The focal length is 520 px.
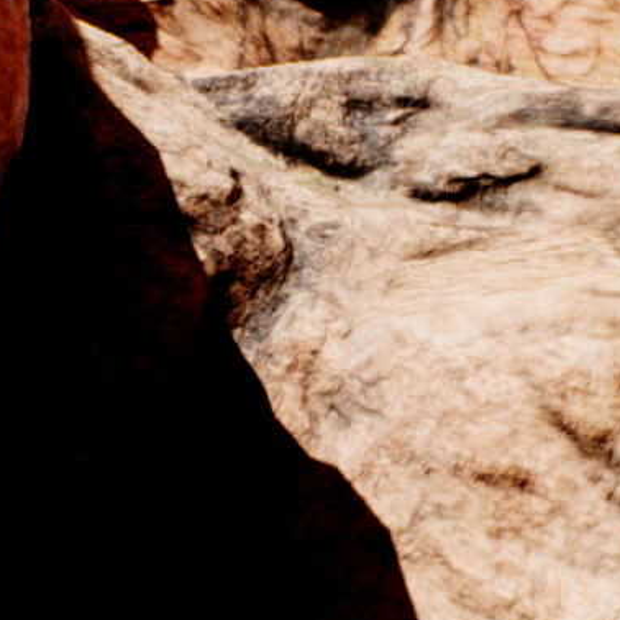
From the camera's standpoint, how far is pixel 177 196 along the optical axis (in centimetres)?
430

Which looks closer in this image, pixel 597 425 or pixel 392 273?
pixel 597 425

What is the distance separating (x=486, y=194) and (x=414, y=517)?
2.84m

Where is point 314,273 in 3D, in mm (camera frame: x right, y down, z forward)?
(46, -324, 4634)

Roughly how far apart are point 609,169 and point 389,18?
9820 millimetres

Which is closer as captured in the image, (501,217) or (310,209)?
(501,217)

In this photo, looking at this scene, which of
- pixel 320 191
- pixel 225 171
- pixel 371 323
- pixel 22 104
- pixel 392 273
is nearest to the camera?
pixel 22 104

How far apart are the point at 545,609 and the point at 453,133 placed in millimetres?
4035

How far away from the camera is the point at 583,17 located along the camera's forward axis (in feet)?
37.7

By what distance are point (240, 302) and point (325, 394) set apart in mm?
1110

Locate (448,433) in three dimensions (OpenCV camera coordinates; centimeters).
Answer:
(84, 75, 313)

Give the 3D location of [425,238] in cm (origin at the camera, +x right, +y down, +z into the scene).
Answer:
(100, -61, 446)

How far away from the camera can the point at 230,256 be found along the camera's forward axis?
14.3 ft

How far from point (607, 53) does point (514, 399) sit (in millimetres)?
11334

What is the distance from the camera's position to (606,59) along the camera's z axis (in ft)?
35.9

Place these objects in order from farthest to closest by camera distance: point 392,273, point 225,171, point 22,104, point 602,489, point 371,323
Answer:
point 225,171 > point 392,273 > point 371,323 > point 22,104 > point 602,489

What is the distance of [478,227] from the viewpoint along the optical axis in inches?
176

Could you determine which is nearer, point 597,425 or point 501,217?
point 597,425

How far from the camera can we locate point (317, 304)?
4348 mm

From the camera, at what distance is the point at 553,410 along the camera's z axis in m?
2.83

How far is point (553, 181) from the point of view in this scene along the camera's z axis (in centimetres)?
439

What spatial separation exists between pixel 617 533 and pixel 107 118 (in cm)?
461

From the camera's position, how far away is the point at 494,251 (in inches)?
162
